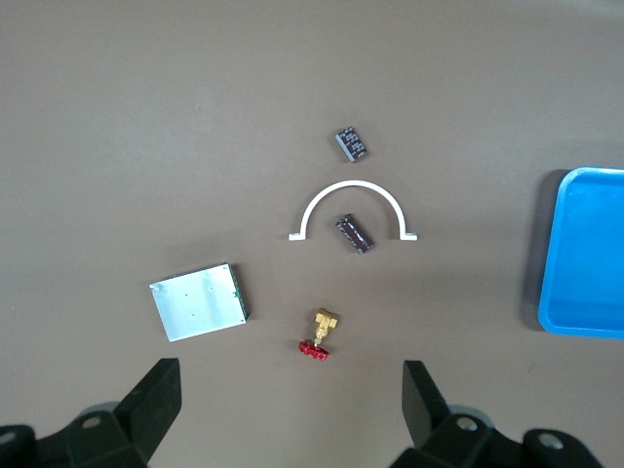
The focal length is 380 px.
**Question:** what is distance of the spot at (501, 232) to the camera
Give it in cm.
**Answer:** 60.3 cm

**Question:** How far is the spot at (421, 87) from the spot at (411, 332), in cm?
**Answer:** 39.2 cm

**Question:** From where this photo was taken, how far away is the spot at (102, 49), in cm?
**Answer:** 57.1 cm

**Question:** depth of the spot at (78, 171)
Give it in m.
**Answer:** 0.599 m

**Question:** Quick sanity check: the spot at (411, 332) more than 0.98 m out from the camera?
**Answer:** Nope

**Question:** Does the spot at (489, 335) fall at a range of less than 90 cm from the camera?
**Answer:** Yep

